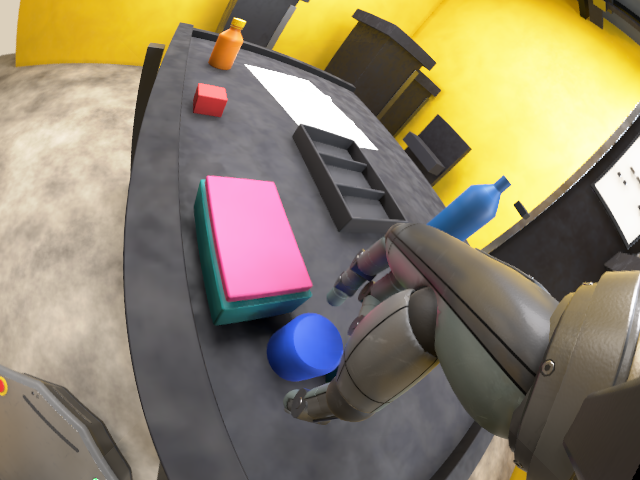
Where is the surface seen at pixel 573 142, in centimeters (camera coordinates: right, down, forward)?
(190.4, -73.3, 112.2)

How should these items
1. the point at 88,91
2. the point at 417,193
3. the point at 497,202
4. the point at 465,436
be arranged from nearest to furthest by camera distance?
the point at 465,436 → the point at 497,202 → the point at 417,193 → the point at 88,91

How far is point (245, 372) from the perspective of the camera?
0.602ft

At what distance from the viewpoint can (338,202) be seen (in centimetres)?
34.9

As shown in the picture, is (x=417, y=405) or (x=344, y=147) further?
(x=344, y=147)

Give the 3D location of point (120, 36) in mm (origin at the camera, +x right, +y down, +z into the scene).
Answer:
(-1661, -1694, 1146)

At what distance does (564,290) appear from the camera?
58.9 centimetres

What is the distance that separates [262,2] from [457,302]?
6.243 ft

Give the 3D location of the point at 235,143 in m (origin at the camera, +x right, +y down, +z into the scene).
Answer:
(-0.126, -0.144, 0.347)

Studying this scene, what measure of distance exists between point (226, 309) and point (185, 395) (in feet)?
0.22

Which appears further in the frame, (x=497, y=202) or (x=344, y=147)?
(x=344, y=147)

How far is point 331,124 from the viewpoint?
58.9cm

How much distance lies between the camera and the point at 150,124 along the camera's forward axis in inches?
9.04

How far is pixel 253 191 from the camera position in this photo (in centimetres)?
23.4

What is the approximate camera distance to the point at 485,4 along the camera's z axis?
136.8cm

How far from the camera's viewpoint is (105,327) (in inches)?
23.87

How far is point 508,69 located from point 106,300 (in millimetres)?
3040

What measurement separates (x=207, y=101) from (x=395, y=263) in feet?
1.24

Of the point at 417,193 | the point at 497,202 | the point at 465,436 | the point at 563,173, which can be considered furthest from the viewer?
the point at 563,173

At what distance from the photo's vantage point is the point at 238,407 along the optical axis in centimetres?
16.2

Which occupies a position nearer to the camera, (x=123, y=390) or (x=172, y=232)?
(x=172, y=232)

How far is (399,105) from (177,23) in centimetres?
215.5

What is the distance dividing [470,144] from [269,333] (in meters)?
2.32
